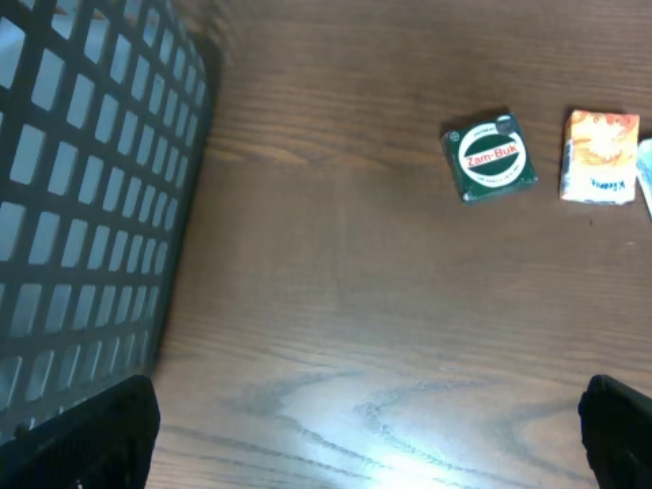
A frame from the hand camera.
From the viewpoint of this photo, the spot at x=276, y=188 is 41 cm away.
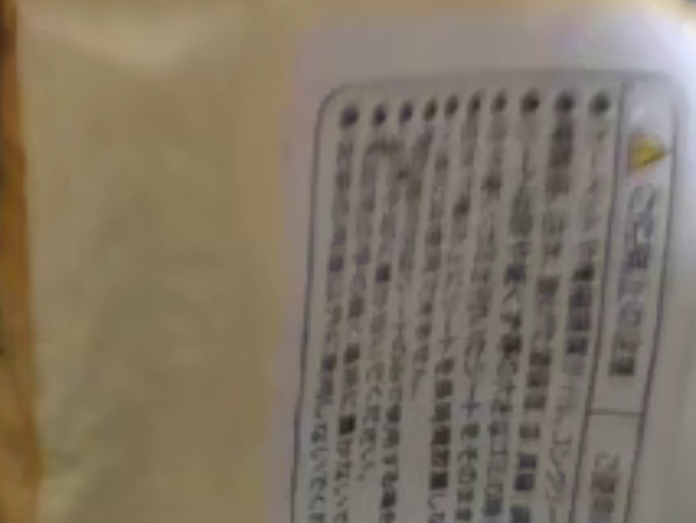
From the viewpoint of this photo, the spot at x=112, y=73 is 11 cm away.
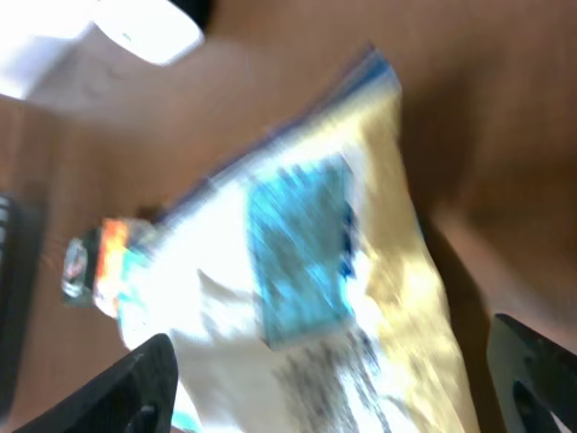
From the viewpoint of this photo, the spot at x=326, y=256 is 13 cm away.
